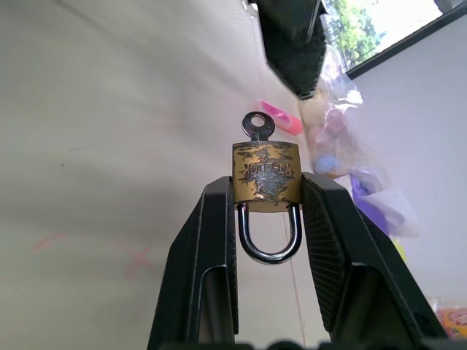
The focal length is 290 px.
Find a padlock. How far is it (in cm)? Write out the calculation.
Pixel: (266, 174)
Endpoints: (233, 187), (300, 187)
Size in pixels = 300 − 233 = 67 px
Actual size ≈ 2.2 cm
Distance from the camera = focal length × actual size ÷ size in pixels = 290 × 2.2 ÷ 67 = 9.5 cm
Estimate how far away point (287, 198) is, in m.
0.09
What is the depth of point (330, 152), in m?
0.50
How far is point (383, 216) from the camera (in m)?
0.42
